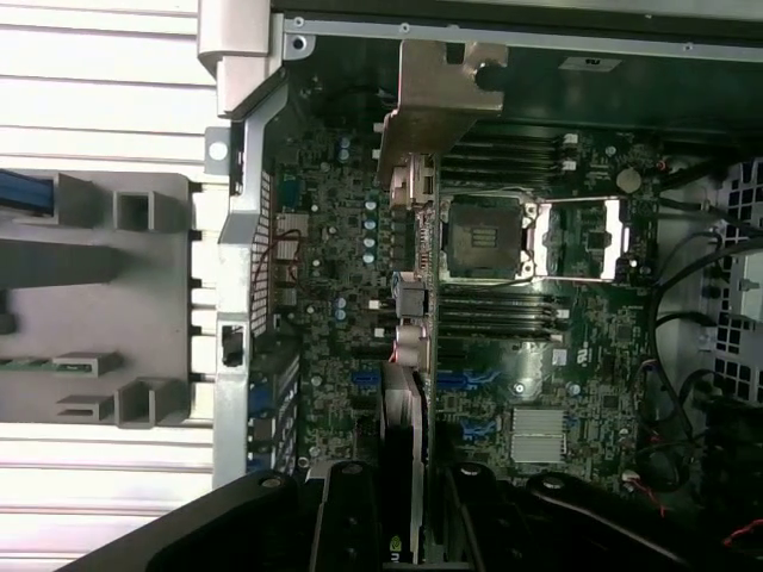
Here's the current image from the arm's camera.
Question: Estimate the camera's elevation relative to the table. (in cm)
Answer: 38cm

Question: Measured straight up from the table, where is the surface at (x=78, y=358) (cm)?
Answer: 3cm

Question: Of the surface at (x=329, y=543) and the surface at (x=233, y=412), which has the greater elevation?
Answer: The surface at (x=329, y=543)

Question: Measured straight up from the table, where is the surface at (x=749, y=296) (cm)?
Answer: 7cm

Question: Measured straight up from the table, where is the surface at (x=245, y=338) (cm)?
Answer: 16cm

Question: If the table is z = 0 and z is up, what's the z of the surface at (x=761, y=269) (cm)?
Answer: 7cm

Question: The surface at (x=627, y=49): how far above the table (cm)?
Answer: 14cm

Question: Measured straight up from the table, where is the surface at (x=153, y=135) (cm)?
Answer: 0cm

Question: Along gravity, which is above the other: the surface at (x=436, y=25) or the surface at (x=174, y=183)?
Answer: The surface at (x=436, y=25)

